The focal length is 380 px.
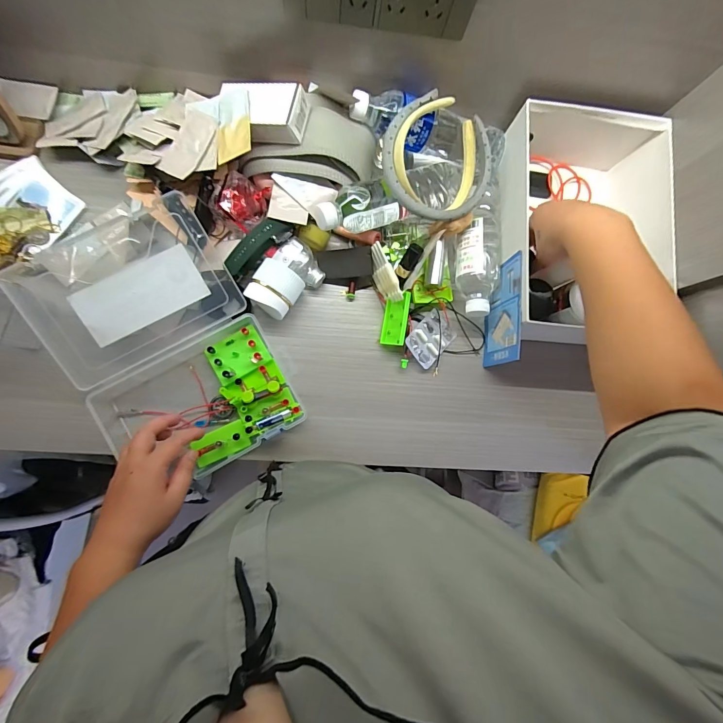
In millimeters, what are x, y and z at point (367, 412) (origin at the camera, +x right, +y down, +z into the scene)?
(8, 73, 542)

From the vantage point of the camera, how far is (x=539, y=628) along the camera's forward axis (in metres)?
0.18

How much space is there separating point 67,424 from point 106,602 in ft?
2.58

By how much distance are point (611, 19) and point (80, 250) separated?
0.75 meters

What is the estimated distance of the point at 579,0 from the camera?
0.47 m

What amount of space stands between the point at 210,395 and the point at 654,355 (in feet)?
1.63

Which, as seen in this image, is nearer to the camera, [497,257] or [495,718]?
[495,718]

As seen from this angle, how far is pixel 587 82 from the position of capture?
0.52m

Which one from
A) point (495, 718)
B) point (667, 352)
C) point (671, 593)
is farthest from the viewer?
point (667, 352)

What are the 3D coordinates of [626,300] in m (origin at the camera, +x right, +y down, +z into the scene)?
(0.226, -0.052, 0.322)

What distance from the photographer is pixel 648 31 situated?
0.46m

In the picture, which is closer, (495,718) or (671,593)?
(495,718)

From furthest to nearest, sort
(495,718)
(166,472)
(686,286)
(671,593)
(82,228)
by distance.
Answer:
(82,228)
(686,286)
(166,472)
(671,593)
(495,718)

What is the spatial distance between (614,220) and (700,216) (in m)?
0.20

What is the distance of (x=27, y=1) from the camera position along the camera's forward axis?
470 mm

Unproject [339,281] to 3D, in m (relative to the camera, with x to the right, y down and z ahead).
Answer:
(-0.033, -0.118, 0.557)

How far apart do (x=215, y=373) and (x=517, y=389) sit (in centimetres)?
42.1

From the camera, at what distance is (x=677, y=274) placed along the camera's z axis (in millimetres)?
482

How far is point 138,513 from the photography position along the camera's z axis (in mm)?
379

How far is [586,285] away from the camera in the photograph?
358 millimetres

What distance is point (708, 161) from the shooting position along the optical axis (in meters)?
0.45

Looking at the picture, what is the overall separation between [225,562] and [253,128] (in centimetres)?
46.4

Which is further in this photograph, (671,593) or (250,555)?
(250,555)
